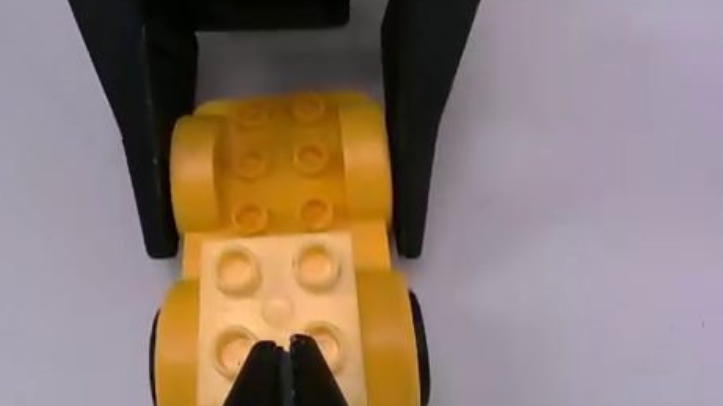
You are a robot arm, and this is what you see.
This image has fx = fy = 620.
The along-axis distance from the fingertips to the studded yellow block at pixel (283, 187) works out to 62 mm.
